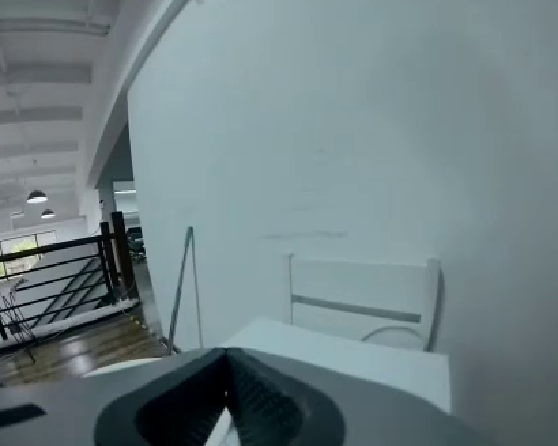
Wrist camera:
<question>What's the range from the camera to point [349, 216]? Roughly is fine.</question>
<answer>around 19in</answer>
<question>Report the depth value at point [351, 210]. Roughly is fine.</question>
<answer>around 19in</answer>
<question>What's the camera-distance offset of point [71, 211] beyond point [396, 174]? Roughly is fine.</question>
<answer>around 152in</answer>
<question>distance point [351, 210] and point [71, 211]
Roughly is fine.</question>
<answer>around 292in</answer>
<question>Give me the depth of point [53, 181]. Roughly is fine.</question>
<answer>around 151in</answer>
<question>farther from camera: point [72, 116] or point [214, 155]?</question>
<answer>point [72, 116]</answer>
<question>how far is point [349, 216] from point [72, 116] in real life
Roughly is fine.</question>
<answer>around 201in</answer>
